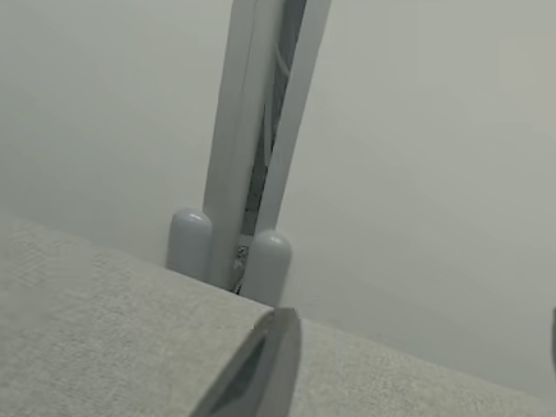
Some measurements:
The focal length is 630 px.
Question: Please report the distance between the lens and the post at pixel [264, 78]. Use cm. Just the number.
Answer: 56.7

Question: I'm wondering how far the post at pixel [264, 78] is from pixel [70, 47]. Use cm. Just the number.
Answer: 17.0

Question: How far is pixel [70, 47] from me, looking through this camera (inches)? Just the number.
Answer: 23.5

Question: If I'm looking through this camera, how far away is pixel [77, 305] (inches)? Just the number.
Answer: 12.1

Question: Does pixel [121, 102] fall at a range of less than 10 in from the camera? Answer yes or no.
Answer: no

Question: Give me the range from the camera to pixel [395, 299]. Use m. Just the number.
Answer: 0.628

